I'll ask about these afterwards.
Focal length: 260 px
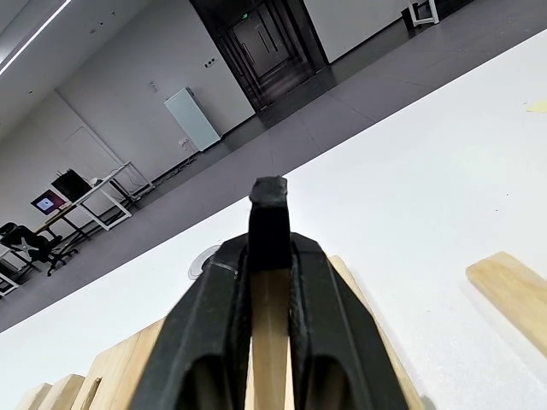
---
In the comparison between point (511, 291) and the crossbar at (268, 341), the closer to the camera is the crossbar at (268, 341).
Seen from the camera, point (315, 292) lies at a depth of 6.5cm.
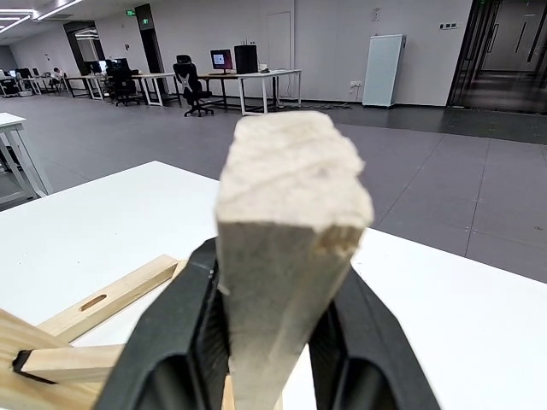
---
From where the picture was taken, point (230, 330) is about 6.5cm away.
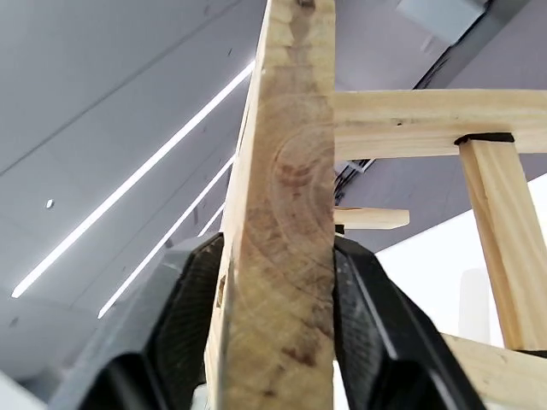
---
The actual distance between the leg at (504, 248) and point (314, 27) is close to 13.8cm.
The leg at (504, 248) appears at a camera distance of 12.9cm.
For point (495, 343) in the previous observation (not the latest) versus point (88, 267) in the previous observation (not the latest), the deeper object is point (88, 267) in the previous observation (not the latest).
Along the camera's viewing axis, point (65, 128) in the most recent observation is 175.8cm out.
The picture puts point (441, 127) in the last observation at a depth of 14.1cm.
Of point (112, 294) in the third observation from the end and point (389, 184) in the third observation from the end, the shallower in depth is point (389, 184) in the third observation from the end.
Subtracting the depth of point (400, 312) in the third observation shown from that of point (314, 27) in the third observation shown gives 5.0cm.
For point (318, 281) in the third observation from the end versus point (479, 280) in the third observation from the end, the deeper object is point (479, 280) in the third observation from the end.
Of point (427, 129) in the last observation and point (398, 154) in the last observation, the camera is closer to point (427, 129) in the last observation.
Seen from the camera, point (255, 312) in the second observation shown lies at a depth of 6.2cm.
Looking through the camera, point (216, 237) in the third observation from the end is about 38.0cm away.
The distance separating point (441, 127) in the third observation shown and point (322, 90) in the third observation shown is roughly 8.2cm.
